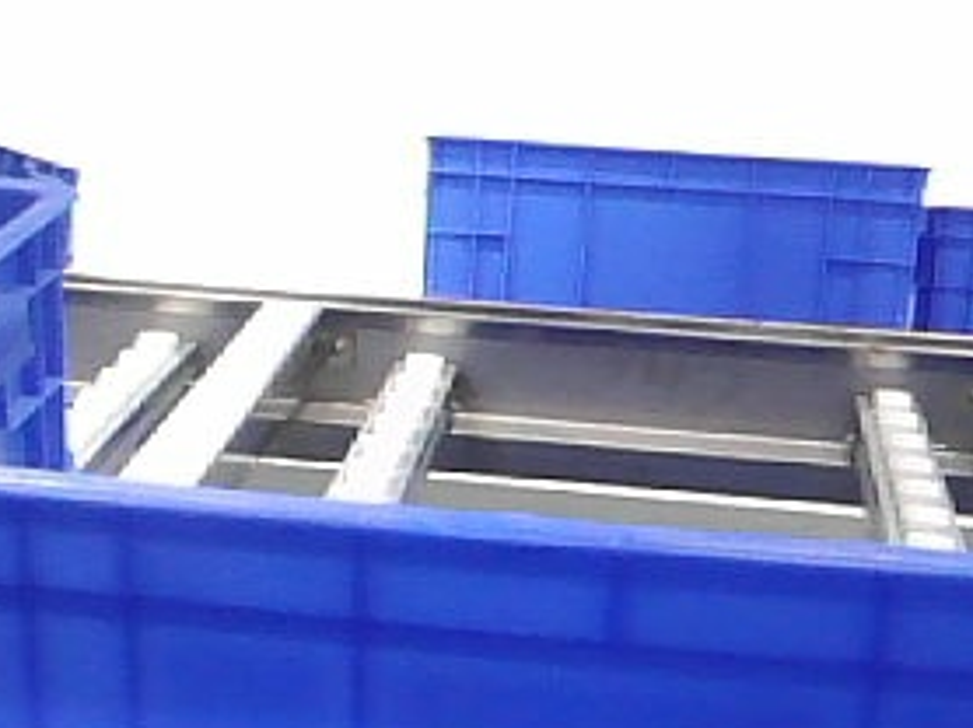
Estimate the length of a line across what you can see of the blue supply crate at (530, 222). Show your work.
Actual size ≈ 36.3 cm
Opposite edges: (427, 217), (916, 248)
Size in pixels = √((916 − 427)² + (248 − 217)²) = 490 px
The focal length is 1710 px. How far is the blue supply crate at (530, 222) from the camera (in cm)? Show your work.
Distance from the camera = focal length × actual size ÷ size in pixels = 1710 × 36.3 ÷ 490 = 126.7 cm
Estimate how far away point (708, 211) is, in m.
1.268
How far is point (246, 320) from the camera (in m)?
1.023
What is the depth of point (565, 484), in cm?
105.4
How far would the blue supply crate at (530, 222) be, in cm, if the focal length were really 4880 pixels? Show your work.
Distance from the camera = focal length × actual size ÷ size in pixels = 4880 × 36.3 ÷ 490 = 361.5 cm
